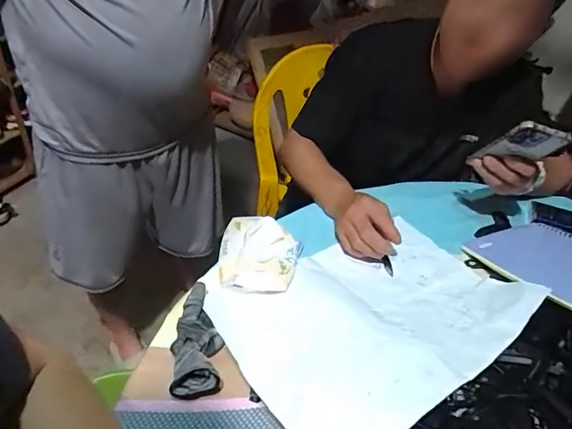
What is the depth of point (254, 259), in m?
0.655
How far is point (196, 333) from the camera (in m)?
0.535
